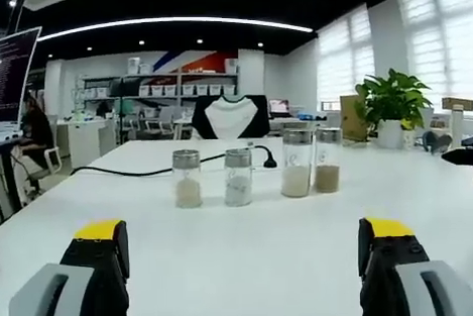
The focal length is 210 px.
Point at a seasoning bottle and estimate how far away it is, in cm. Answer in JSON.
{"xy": [297, 140], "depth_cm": 35.5}
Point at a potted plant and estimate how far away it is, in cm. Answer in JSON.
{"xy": [393, 100], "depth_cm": 75.1}
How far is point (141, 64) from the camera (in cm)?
468.2
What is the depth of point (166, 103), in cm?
486.2
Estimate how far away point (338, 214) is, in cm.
28.9
